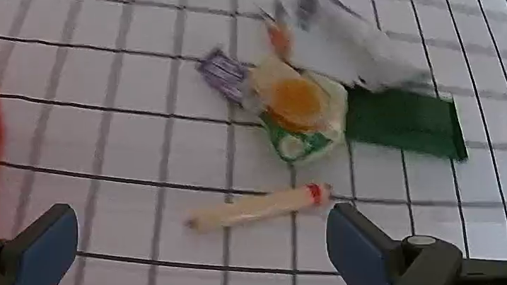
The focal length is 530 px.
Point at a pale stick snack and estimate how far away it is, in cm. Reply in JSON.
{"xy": [258, 206], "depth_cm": 29.3}
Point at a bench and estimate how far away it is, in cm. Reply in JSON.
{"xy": [138, 12], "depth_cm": 38.2}
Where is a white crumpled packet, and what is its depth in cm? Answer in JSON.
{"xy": [350, 40], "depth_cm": 34.8}
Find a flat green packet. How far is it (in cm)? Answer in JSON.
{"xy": [406, 121], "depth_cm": 34.2}
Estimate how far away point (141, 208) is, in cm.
29.2
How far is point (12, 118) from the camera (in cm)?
31.6
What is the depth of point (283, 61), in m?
0.366
